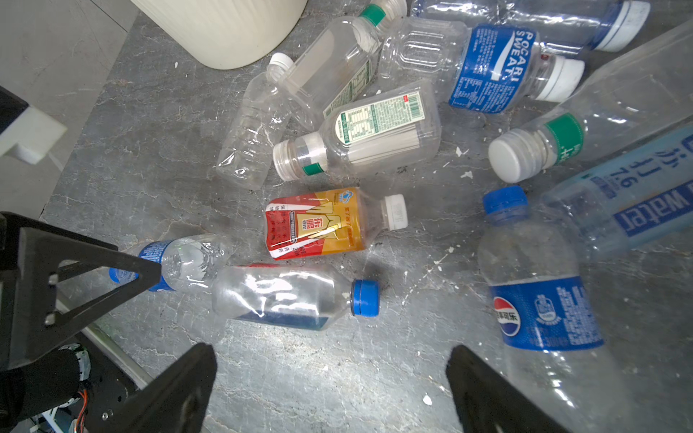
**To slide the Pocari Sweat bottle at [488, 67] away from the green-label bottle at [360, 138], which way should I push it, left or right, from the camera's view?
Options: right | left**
right

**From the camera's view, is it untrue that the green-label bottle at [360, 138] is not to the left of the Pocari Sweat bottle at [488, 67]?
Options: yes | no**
yes

